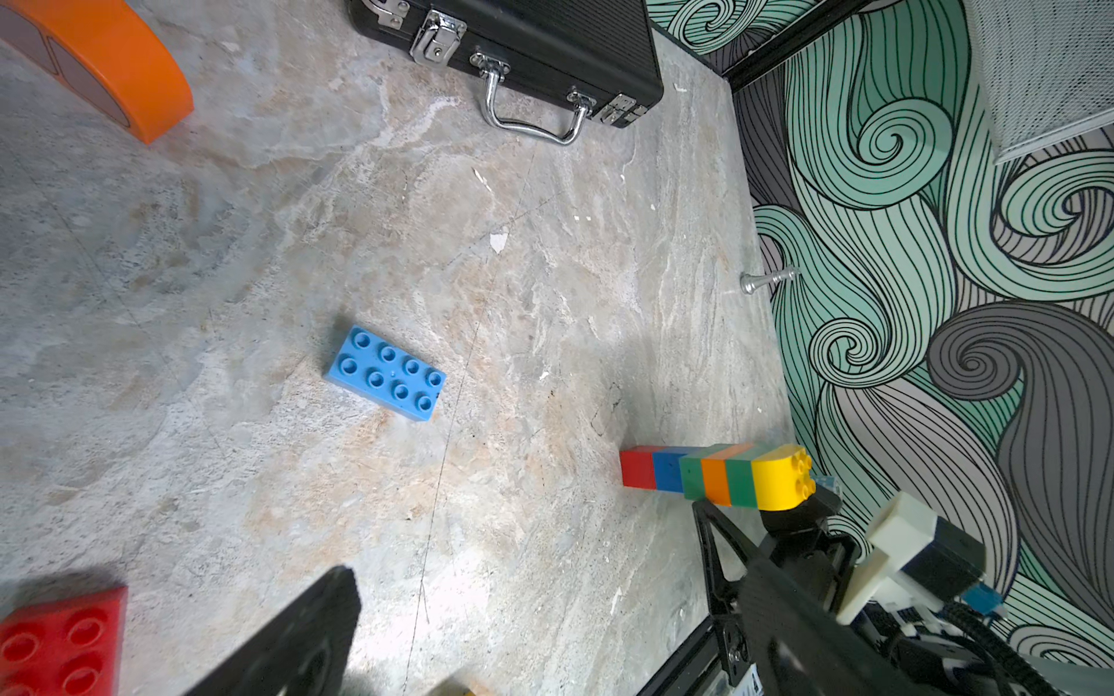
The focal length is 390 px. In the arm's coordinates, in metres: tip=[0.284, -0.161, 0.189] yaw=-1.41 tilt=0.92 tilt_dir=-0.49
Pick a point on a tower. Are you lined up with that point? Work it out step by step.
Tower: pixel (717, 476)
Spot straight below the gripper: (360, 501)
Offset right in the picture ~ 0.225 m
Offset up in the picture ~ 0.008 m
Picture right, in the arm's axes = (cos(yaw), sin(yaw)) = (cos(-1.41), sin(-1.41)) = (0.160, -0.987)
Picture up, in the arm's axes = (-sin(yaw), cos(yaw)) = (0.987, 0.160)
Move = offset right * picture right + offset up * picture up = 0.225 * (0.160, -0.987) + 0.008 * (0.987, 0.160) = (0.044, -0.221) m
New position = tip + move = (0.284, -0.161) + (0.044, -0.221) = (0.328, -0.382) m
Distance to move = sqrt(0.044**2 + (-0.221)**2) = 0.225 m
Lined up (within 0.02 m)? 0.225 >= 0.02, so no
